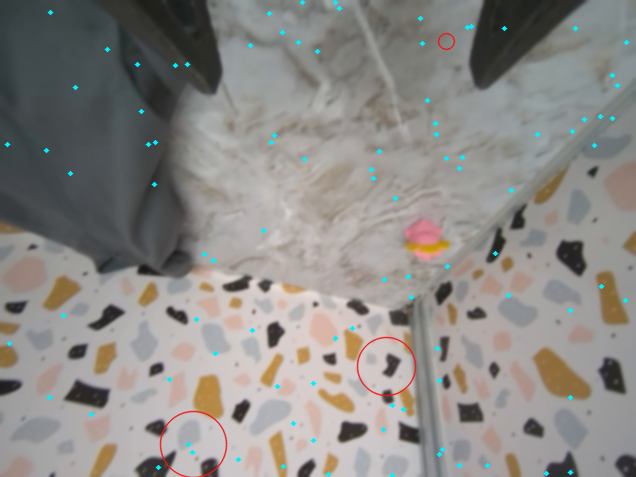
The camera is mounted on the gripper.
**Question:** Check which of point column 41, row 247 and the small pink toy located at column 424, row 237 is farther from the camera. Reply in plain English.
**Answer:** Of point column 41, row 247 and the small pink toy located at column 424, row 237, the one with the larger depth is point column 41, row 247.

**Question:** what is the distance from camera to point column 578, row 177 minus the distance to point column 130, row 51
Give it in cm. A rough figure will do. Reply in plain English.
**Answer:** The extra depth of point column 578, row 177 over point column 130, row 51 is 7 cm.

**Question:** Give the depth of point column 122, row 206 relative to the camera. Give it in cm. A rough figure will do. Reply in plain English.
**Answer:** The estimated depth of point column 122, row 206 from the camera is 32 cm.

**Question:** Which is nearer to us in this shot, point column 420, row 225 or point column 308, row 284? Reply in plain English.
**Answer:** Comparing point column 420, row 225 and point column 308, row 284, the smaller distance from the camera belongs to point column 420, row 225.

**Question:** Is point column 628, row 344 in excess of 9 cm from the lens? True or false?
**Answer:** True.

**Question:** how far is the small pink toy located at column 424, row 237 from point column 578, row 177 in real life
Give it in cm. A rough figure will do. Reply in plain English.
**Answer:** As the crow flies, point column 578, row 177 to the small pink toy located at column 424, row 237 is 20 cm.

